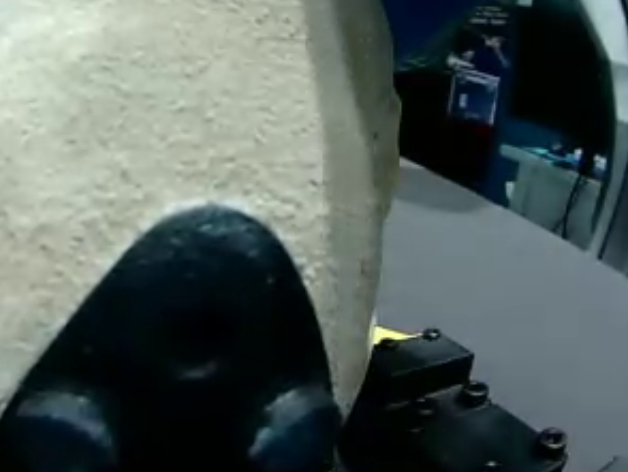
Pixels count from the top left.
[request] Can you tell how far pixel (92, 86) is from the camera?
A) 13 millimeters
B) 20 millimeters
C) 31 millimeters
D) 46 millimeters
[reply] D)
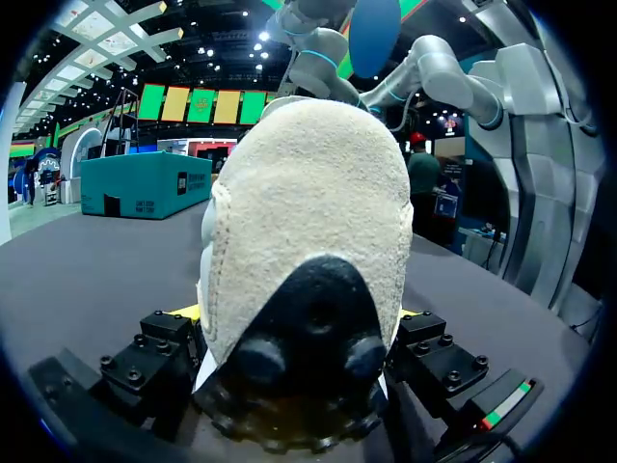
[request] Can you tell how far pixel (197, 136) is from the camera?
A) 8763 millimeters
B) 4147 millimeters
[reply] B)
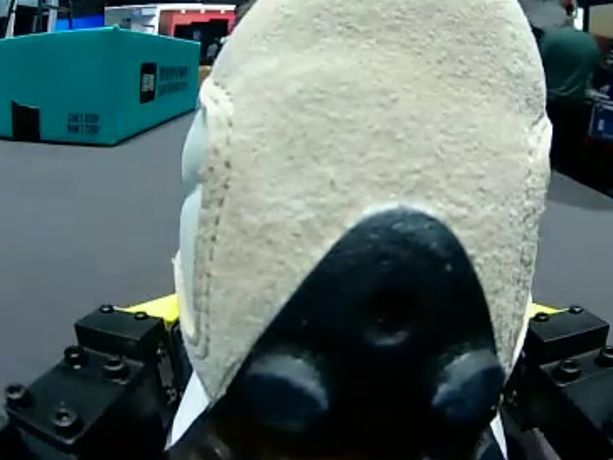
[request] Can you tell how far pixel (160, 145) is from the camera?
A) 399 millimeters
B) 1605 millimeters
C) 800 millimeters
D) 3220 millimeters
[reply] A)
